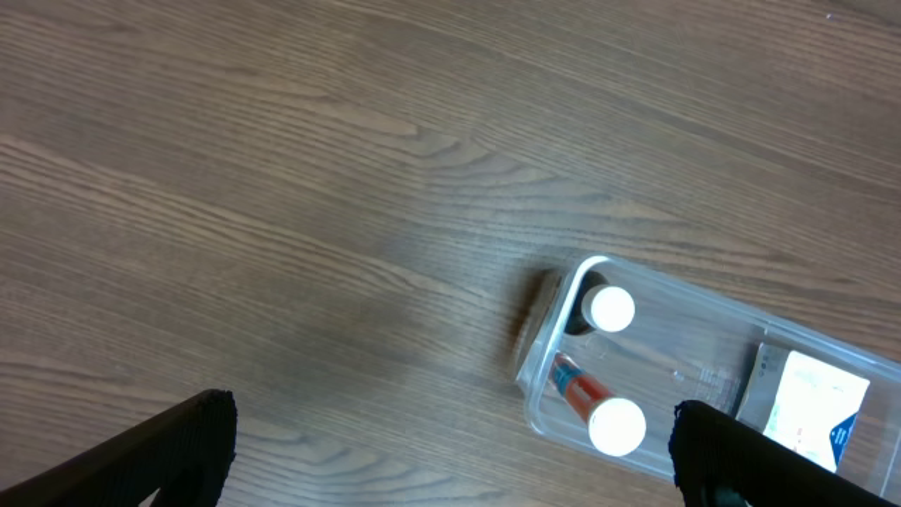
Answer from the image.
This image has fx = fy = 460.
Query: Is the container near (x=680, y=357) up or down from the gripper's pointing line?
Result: down
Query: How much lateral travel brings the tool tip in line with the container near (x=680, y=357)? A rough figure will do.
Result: right by 21 centimetres
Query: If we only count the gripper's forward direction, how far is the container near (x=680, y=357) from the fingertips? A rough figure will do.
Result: about 27 centimetres
